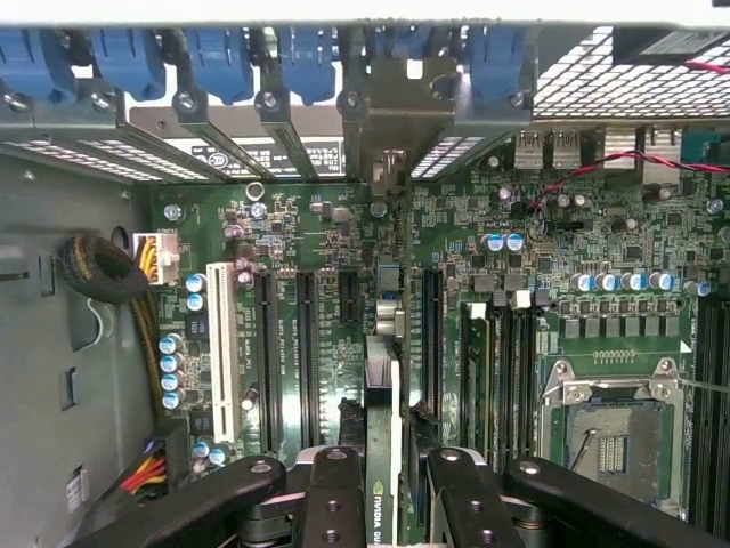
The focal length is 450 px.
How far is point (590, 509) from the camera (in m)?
0.082
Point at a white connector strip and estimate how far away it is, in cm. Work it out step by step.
Pixel: (219, 355)
Endpoints: (219, 261), (228, 442)
Span in the image = sqrt((228 - 219)**2 + (442 - 261)**2) = 181 px
True span ~ 8.6 cm
Depth = focal length * true span / span in the image = 450 * 8.6 / 181 = 21.4 cm
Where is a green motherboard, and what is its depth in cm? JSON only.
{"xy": [332, 228], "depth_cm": 22.0}
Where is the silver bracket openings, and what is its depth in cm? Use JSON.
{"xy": [394, 109], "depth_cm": 11.2}
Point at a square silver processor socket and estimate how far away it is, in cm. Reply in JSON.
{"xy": [616, 428], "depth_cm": 23.1}
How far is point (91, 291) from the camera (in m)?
0.158
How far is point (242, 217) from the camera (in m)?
0.218
